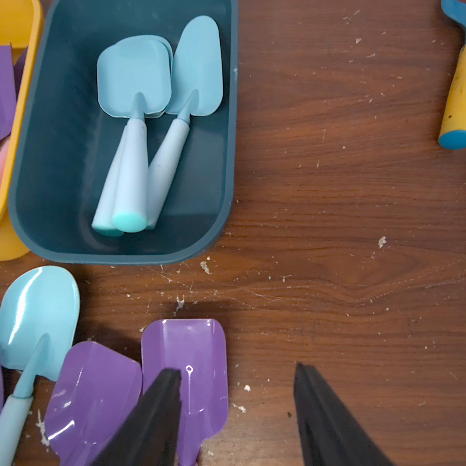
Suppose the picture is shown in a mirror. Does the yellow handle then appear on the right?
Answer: no
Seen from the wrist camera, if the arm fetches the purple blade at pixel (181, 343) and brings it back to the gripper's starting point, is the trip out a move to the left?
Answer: yes
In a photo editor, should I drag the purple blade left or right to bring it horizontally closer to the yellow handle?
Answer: right
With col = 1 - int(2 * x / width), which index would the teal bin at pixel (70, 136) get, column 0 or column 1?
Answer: column 1
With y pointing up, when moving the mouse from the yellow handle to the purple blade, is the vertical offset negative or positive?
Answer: negative
